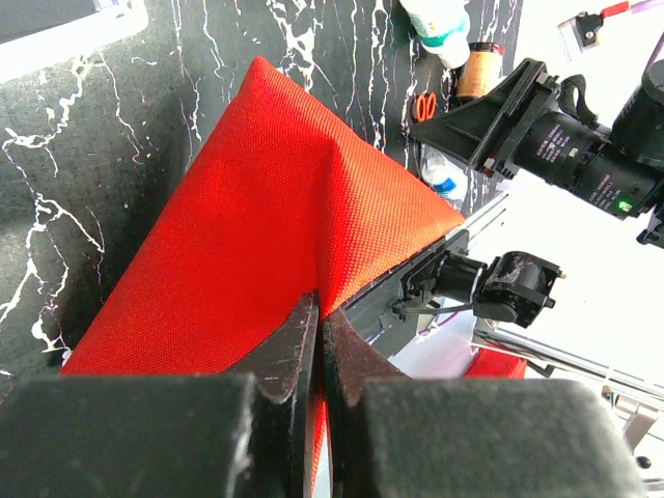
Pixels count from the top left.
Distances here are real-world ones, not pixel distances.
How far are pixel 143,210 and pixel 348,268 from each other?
~14.5 centimeters
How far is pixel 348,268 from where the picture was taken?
~12.9 centimeters
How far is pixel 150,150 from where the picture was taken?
~21.6 centimeters
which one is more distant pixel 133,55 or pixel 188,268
Pixel 133,55
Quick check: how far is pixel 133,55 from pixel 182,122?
~4.0 centimeters
